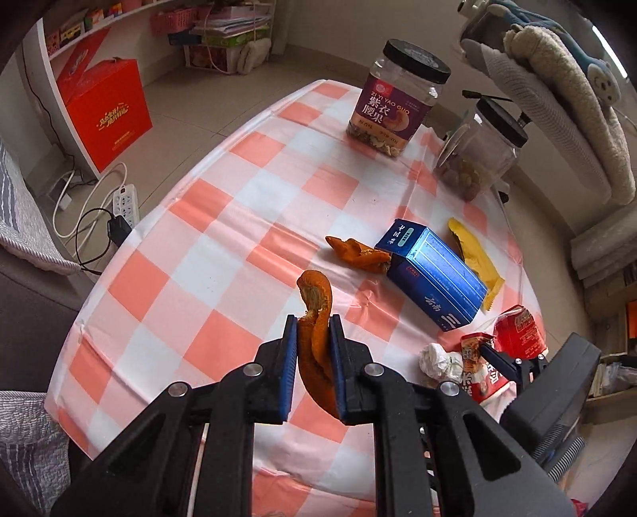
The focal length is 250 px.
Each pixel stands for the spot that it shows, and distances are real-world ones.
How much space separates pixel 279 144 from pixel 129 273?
25.0 centimetres

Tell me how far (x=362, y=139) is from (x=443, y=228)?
17.8cm

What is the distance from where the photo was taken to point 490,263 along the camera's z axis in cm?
29.3

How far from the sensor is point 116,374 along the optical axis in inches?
6.40

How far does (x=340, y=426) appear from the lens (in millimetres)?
191

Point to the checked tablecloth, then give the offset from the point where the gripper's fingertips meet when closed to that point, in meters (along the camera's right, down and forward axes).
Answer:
(223,223), offset (-0.096, -0.078, 0.116)

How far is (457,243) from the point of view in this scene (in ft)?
0.904

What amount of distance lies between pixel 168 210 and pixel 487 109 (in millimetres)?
428

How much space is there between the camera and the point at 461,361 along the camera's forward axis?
0.676 feet

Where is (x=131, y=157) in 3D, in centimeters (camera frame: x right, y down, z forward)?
(-57.1, -33.3, 56.0)

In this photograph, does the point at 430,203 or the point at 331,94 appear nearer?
the point at 430,203

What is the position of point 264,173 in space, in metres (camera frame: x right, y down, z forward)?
(-0.060, -0.111, 0.284)

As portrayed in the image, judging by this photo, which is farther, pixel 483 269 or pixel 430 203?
pixel 430 203

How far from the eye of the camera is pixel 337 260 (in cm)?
25.5

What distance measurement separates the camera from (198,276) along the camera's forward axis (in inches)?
8.70

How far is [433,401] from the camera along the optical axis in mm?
64

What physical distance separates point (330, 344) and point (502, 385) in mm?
245
